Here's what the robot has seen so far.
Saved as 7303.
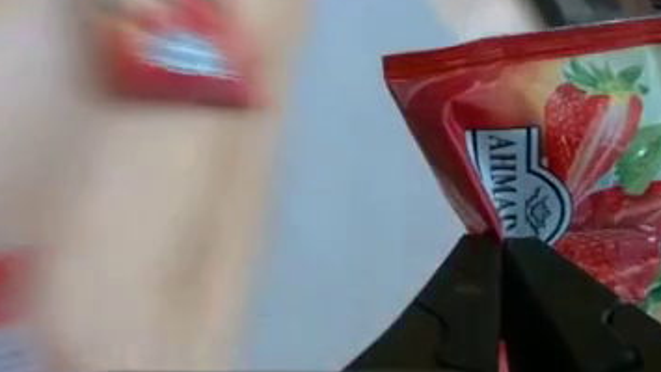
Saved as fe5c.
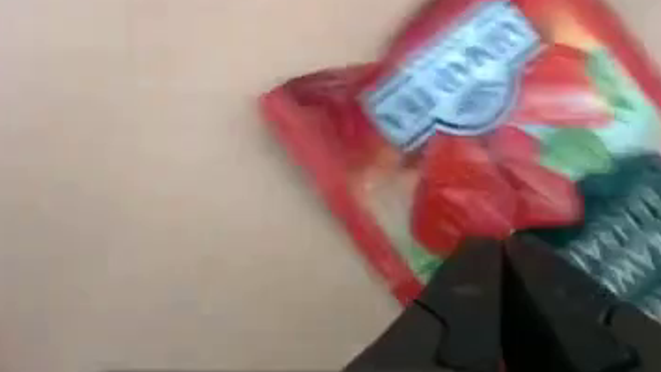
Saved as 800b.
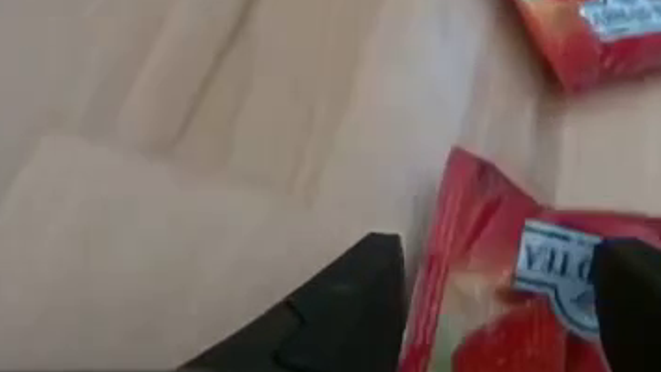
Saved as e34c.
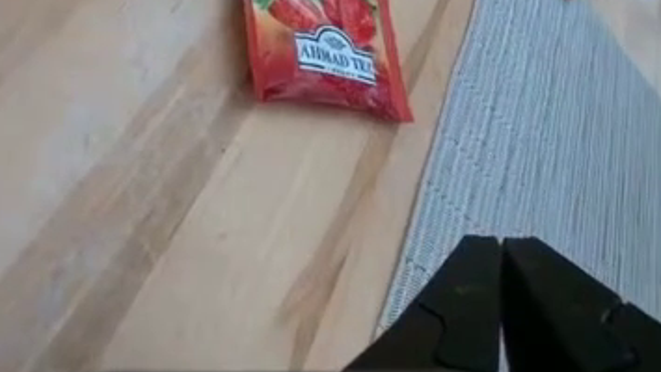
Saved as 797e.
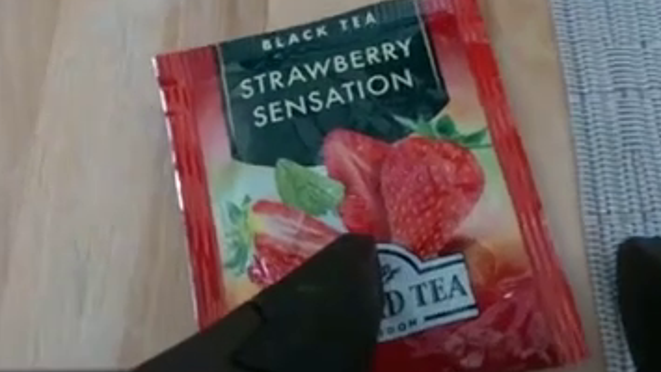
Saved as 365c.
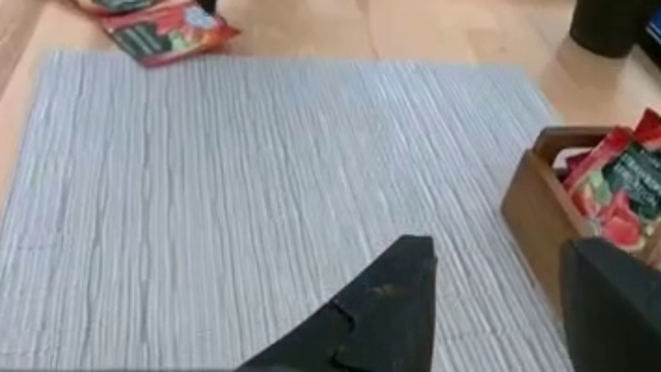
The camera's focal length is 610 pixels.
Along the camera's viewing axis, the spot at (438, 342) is eleven inches out.
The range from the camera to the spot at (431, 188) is fifteen inches.
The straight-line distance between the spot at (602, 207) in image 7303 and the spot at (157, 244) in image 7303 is six inches.
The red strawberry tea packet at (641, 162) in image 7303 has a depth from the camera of four inches.
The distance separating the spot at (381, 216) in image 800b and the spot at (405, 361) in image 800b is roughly one inch.
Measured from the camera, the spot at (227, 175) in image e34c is six inches away.
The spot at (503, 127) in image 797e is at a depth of four inches.
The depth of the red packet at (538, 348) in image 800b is four inches.
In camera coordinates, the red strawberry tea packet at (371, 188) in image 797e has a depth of four inches.
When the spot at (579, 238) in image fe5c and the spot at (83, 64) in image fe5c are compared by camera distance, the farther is the spot at (83, 64) in image fe5c.
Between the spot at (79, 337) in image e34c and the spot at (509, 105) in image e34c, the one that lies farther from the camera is the spot at (509, 105) in image e34c.
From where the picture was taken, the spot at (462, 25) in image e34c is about ten inches away.
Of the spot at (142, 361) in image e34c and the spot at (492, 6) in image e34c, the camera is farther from the spot at (492, 6) in image e34c.
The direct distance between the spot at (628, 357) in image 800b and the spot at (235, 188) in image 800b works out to three inches.
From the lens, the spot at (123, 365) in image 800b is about four inches away.
